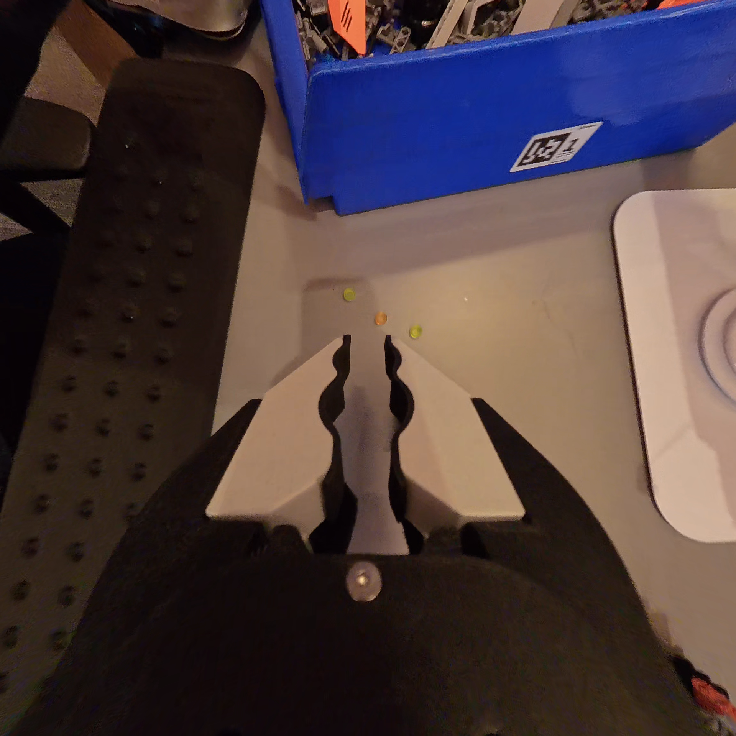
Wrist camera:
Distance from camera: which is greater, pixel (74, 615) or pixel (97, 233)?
pixel (97, 233)

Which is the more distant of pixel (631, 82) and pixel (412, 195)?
pixel (412, 195)

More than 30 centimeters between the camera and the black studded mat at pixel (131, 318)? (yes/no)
No

